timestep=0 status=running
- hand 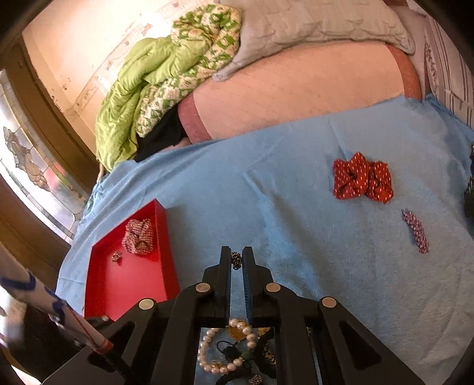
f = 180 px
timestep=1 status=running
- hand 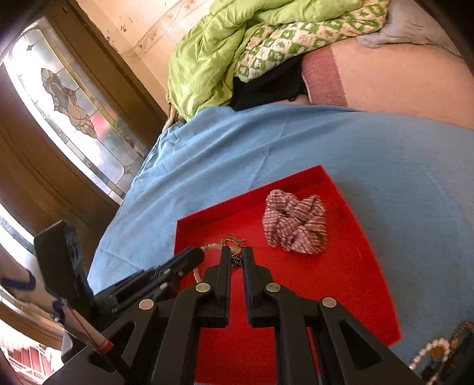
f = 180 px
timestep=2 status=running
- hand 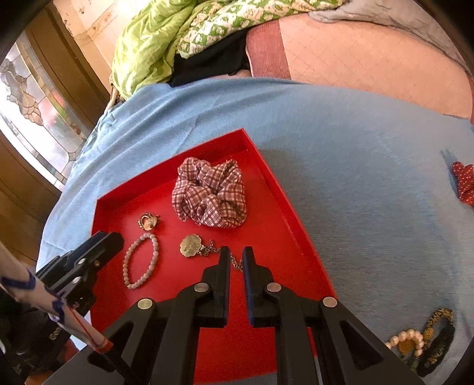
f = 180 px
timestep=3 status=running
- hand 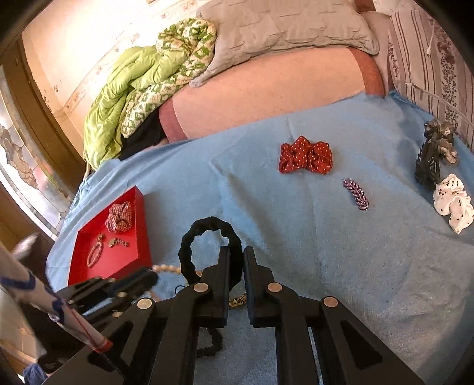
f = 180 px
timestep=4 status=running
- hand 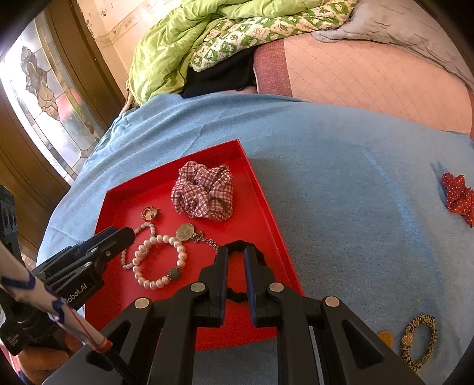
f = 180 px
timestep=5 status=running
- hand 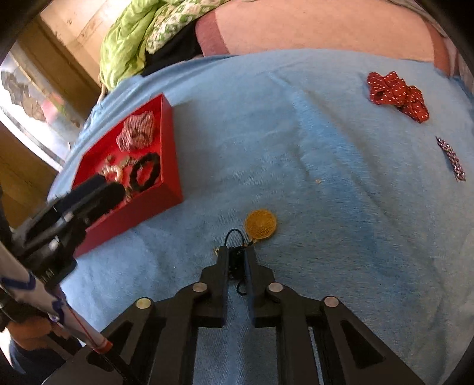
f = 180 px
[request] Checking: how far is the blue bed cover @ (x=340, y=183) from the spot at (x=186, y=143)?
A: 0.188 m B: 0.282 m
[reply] A
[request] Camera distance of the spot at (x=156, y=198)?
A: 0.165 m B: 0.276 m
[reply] A
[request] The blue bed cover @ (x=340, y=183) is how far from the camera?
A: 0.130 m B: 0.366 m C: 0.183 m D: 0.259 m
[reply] A
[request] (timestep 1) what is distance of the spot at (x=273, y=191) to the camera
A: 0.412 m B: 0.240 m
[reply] B
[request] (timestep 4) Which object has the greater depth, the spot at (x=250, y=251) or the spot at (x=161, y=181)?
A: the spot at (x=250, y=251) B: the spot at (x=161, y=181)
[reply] B
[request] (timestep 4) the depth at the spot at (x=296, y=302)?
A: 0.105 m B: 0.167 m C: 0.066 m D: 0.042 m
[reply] C
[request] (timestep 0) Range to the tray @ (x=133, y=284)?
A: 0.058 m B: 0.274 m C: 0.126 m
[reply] B
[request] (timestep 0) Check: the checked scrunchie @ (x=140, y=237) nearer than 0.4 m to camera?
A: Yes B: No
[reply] A
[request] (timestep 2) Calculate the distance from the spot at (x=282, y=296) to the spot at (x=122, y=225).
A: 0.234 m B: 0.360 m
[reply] A
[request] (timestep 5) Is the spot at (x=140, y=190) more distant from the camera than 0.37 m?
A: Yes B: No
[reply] B
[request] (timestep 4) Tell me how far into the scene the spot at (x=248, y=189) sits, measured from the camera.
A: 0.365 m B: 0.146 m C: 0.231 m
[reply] C
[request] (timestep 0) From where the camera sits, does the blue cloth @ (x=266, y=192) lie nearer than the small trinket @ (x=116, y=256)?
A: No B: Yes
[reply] B
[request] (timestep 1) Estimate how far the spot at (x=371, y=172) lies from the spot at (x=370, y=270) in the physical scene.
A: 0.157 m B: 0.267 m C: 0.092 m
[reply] A
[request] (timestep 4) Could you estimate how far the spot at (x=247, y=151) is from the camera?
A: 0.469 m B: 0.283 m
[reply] B
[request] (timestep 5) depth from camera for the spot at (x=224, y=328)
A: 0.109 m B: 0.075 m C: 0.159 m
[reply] A
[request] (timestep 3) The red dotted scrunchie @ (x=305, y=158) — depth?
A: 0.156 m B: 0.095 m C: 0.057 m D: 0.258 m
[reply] D
